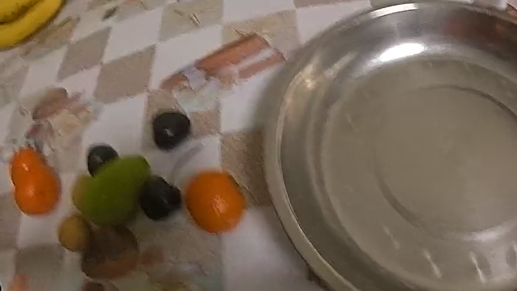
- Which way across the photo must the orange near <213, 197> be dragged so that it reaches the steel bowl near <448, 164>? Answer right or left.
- Right
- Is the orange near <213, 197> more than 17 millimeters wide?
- Yes
